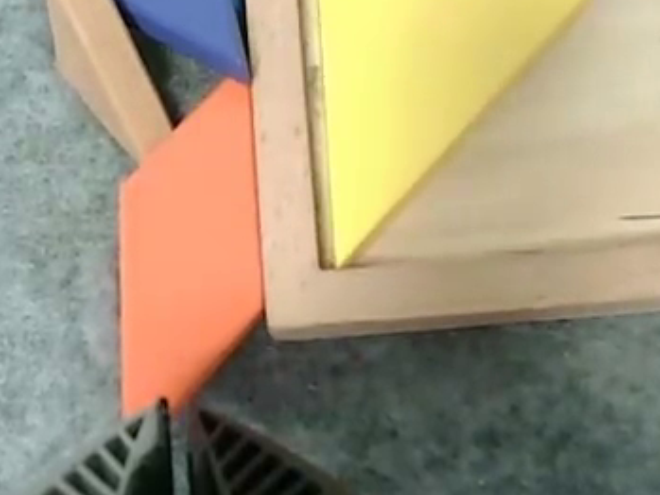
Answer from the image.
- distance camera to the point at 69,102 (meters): 0.157
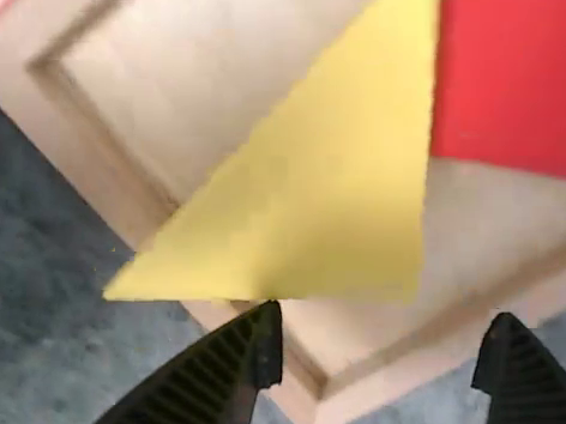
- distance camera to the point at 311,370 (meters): 0.154
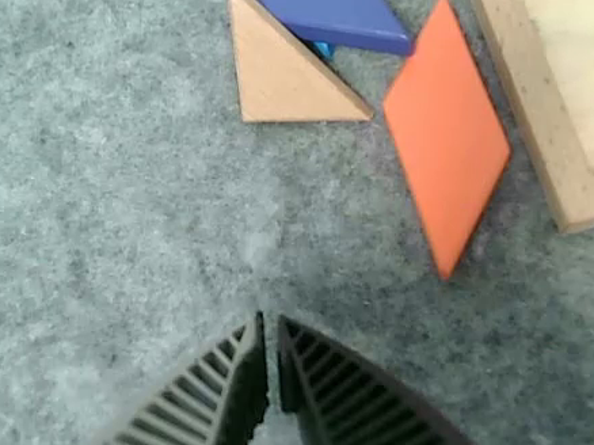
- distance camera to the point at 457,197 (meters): 0.136
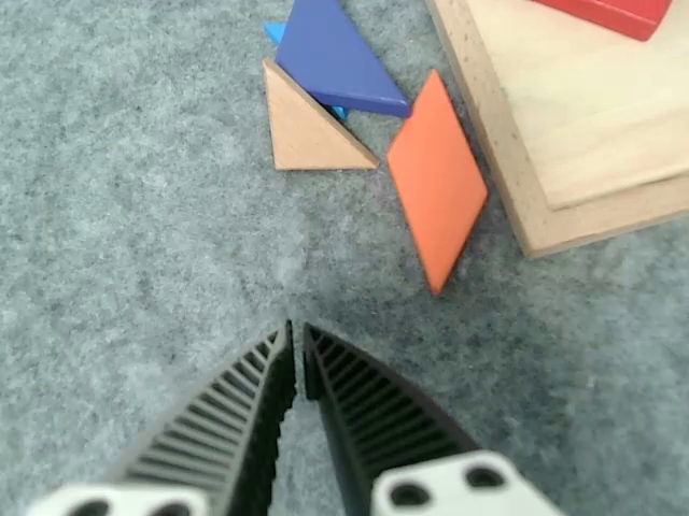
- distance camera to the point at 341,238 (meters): 0.149
